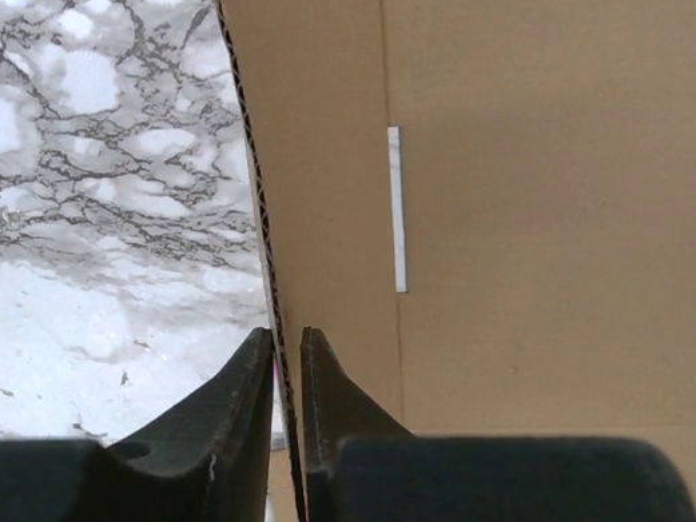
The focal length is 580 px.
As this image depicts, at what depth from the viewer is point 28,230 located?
212mm

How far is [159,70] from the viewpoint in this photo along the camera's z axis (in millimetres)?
188

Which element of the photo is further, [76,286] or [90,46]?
[76,286]

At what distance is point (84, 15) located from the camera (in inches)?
7.22

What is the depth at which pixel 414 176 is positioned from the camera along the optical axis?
0.636 feet

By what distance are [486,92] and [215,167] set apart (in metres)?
0.093

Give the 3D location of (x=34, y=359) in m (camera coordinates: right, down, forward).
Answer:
(-0.131, 0.041, 0.233)

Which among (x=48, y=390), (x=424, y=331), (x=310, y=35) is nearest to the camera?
(x=310, y=35)

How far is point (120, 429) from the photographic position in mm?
243

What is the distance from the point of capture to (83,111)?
0.195 metres

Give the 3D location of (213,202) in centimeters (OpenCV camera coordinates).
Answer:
(-4.8, -2.1, 20.4)

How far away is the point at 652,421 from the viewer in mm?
219

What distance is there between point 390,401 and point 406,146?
0.322 feet

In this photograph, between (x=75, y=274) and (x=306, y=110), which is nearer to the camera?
(x=306, y=110)

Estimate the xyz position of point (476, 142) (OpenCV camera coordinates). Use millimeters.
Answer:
(41, -38, 188)

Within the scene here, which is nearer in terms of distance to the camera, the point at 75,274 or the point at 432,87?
the point at 432,87

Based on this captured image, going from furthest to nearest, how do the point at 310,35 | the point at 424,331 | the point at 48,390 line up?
the point at 48,390 → the point at 424,331 → the point at 310,35

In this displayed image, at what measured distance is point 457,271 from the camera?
0.670 ft

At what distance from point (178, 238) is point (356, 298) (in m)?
0.069

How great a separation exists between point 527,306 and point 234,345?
4.33 inches

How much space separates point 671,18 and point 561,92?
0.035 m

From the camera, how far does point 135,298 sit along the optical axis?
220 mm

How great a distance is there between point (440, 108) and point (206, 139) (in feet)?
0.258
